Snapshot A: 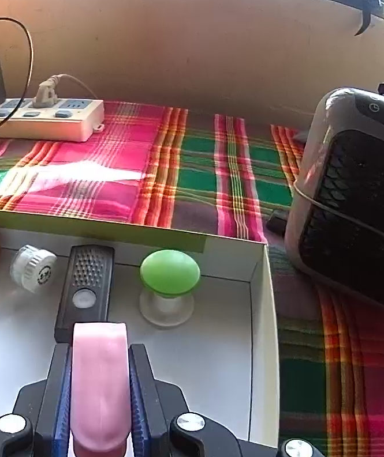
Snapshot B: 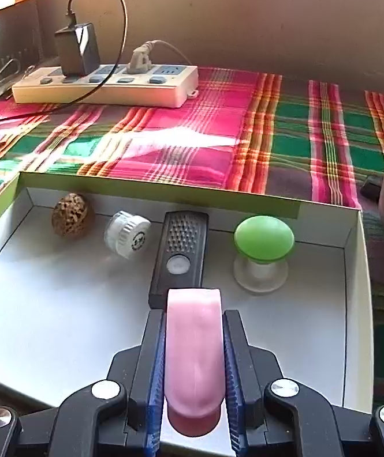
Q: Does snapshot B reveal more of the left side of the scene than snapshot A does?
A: Yes.
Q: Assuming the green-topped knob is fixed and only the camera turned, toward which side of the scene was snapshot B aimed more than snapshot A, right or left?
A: Left.
